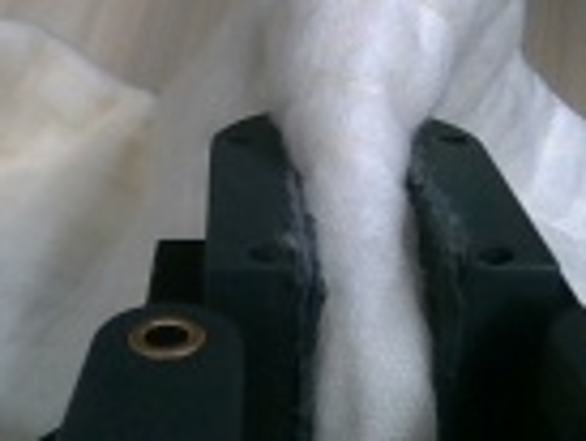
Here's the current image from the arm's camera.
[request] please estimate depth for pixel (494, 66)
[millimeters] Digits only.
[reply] 118
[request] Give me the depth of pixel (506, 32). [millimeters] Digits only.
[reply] 121
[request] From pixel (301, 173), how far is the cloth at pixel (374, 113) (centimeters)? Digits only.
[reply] 1.0
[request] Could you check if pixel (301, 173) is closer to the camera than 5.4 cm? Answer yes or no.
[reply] No.
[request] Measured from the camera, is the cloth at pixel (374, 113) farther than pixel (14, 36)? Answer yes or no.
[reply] No.
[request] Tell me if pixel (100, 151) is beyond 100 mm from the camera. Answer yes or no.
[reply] Yes.
